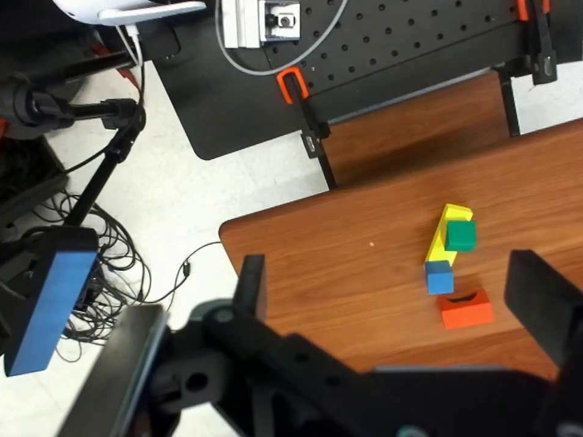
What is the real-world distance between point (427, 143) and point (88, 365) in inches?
69.64

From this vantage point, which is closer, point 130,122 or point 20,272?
point 130,122

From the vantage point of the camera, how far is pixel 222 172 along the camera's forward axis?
1480 millimetres

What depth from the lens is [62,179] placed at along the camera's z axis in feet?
5.031

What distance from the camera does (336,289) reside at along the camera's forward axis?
62.1 cm

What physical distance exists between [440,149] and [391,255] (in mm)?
728

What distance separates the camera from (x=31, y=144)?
1.449 meters

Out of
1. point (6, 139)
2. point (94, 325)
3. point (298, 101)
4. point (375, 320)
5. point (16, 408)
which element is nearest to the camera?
point (298, 101)

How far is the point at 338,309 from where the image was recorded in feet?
2.088

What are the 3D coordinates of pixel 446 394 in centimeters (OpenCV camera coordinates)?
(3.1, 3.5, 8.6)

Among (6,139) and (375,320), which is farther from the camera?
(6,139)

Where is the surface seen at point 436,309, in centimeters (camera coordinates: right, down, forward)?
(20.1, 12.6, 60.6)

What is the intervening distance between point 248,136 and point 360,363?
1.231 ft

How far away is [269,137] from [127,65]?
189 millimetres

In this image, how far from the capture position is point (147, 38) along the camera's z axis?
21.72 inches

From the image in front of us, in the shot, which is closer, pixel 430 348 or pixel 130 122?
pixel 130 122

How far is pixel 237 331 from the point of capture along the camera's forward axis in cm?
10.7

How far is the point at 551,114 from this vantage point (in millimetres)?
1239

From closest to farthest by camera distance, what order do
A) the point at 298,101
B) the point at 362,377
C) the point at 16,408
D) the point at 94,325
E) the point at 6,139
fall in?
the point at 362,377 < the point at 298,101 < the point at 6,139 < the point at 94,325 < the point at 16,408

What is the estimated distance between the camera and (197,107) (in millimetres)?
591

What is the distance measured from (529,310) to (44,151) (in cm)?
163.4

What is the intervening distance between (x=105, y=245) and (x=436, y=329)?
4.534ft

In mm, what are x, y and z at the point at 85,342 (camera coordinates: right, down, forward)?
(-872, 527, 1937)
